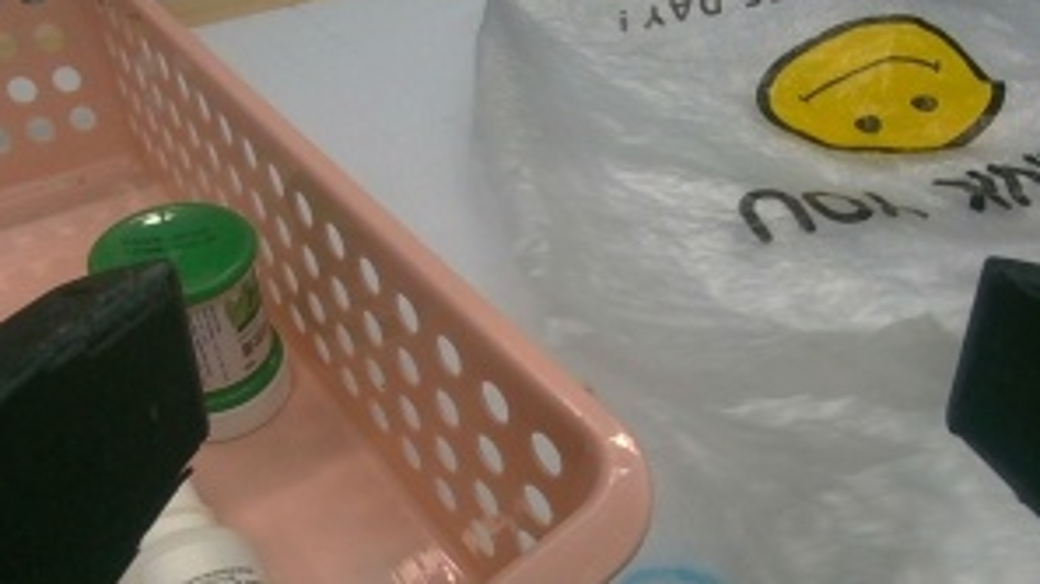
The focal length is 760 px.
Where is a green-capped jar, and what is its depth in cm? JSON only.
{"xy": [197, 236], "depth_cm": 19.2}
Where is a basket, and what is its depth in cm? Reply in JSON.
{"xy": [432, 494], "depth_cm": 18.9}
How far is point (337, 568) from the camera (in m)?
0.19
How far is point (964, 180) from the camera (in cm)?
32.7
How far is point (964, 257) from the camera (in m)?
0.29
